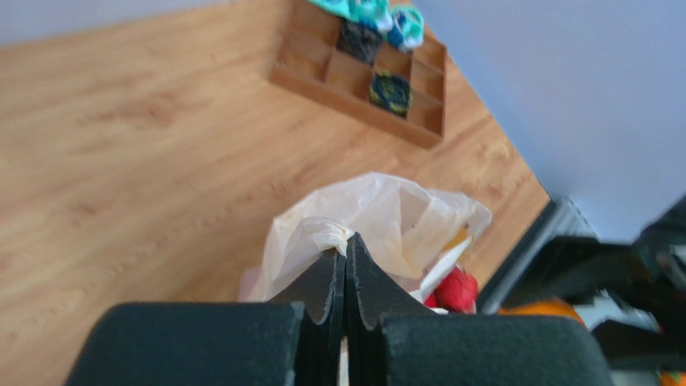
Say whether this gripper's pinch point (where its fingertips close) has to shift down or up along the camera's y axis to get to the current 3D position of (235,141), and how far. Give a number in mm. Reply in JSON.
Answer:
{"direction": "up", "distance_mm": 103}

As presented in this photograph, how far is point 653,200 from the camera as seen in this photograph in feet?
2.53

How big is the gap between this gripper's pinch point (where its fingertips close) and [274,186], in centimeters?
41.0

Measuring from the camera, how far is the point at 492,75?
854mm

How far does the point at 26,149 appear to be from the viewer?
1.366 ft

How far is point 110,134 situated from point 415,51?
59.4cm

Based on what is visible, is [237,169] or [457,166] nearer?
[237,169]

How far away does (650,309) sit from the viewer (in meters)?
0.27

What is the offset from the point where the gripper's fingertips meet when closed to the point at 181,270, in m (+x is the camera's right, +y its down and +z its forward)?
(-0.215, 0.078, 0.298)

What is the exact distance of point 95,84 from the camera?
1.559 feet

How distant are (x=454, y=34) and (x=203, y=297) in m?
0.82

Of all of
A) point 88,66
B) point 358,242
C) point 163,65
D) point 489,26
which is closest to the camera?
point 358,242

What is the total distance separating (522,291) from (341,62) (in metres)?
0.50

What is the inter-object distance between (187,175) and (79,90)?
0.18m

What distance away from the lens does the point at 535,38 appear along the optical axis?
0.76 m

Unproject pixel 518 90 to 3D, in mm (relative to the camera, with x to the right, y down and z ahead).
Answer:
(410, -255, 832)

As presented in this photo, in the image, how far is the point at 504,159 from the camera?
2.698ft

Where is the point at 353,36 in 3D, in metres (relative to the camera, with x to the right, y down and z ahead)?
(0.009, -0.296, 0.642)

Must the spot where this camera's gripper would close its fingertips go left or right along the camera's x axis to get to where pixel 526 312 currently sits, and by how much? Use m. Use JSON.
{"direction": "right", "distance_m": 0.149}

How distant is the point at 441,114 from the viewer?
703mm

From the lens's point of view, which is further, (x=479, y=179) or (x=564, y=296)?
(x=479, y=179)

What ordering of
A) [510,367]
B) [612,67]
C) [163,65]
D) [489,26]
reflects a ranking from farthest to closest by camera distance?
[489,26] → [612,67] → [163,65] → [510,367]

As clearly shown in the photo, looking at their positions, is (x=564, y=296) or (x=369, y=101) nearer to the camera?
(x=564, y=296)

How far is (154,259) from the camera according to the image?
1.438ft

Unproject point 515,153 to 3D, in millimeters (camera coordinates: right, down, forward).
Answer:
(409, -104, 849)

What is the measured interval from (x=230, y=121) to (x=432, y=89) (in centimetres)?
42.9

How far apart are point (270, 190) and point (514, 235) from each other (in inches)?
21.06
